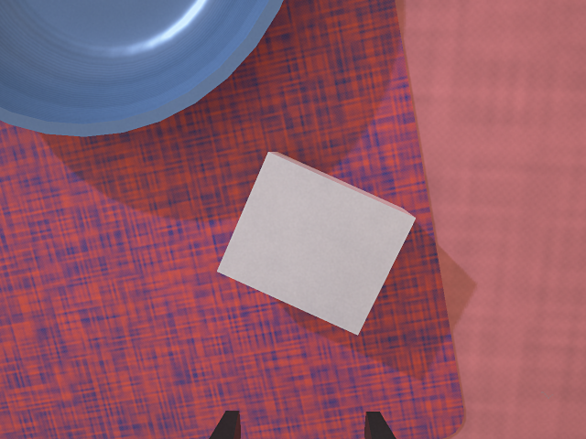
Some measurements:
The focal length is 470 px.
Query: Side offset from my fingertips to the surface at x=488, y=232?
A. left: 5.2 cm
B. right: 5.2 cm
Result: B
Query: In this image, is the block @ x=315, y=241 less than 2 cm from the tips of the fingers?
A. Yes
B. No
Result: B
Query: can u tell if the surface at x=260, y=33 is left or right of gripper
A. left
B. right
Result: A
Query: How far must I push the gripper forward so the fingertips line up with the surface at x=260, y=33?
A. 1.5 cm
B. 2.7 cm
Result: B
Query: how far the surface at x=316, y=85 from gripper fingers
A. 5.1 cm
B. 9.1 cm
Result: B
